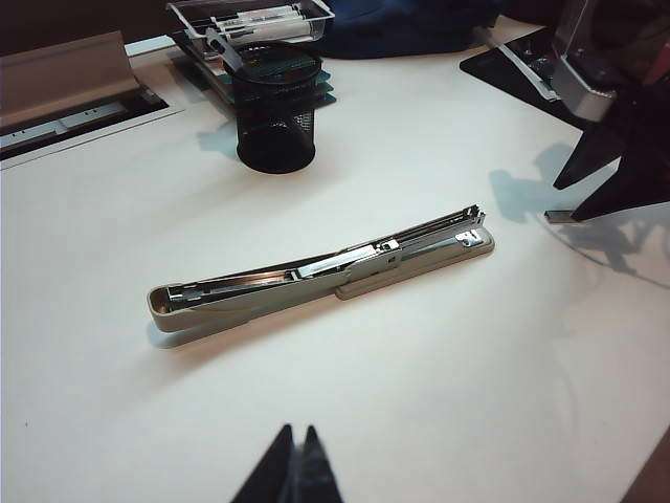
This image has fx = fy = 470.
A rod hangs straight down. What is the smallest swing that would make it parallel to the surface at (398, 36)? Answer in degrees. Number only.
18

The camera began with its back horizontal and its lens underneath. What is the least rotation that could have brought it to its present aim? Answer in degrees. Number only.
44

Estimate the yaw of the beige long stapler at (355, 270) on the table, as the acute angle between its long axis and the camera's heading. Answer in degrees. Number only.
62

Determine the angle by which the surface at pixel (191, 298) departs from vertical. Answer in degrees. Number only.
79

